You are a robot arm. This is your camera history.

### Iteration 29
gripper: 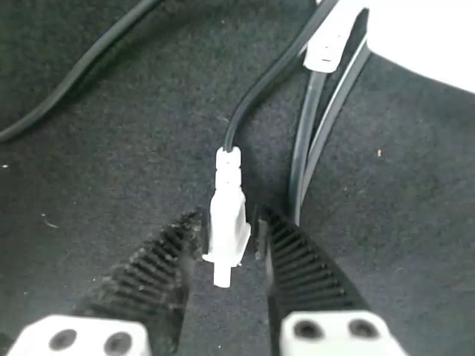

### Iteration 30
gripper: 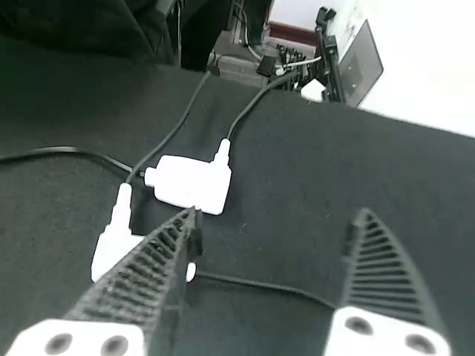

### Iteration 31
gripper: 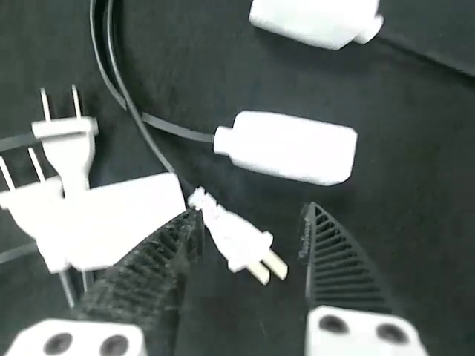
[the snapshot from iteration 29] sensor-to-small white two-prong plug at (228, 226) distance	11.9 centimeters
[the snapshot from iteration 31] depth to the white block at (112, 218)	13.1 centimeters
